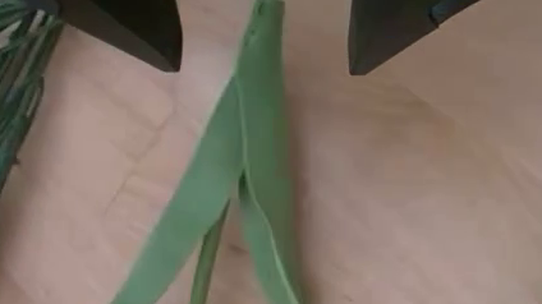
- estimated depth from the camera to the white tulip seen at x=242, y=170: 11.1 cm
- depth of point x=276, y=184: 11.5 cm
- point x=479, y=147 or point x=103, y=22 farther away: Point x=479, y=147
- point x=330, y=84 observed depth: 12.4 cm
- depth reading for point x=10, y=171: 17.0 cm
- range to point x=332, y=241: 12.3 cm
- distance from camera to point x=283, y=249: 11.9 cm
